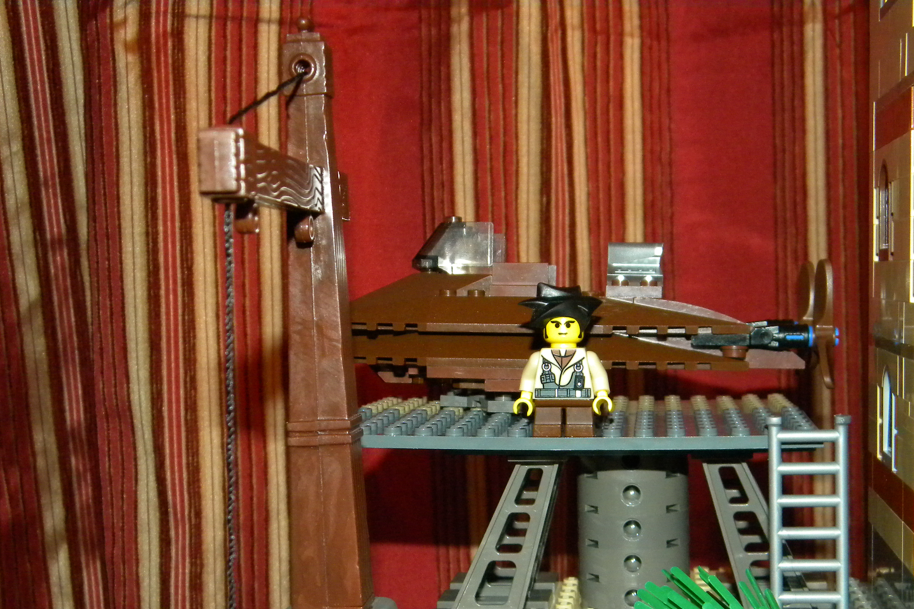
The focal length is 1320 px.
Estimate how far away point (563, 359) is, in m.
0.336
